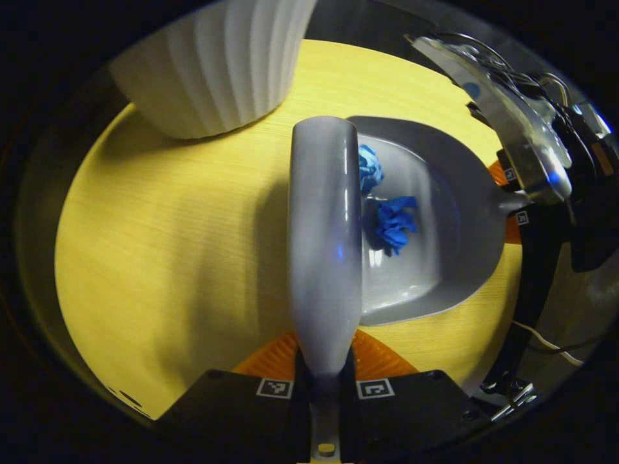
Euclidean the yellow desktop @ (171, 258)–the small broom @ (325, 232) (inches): 6.5
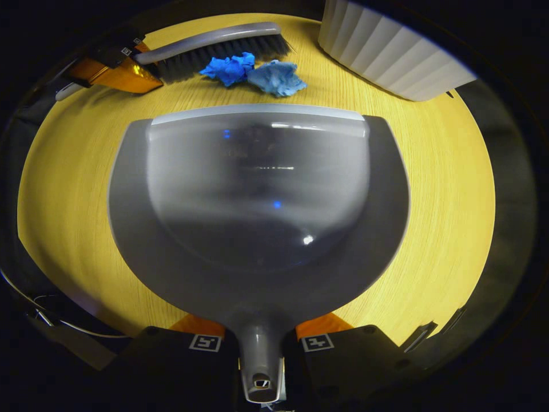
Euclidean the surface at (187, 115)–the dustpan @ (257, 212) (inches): 4.2
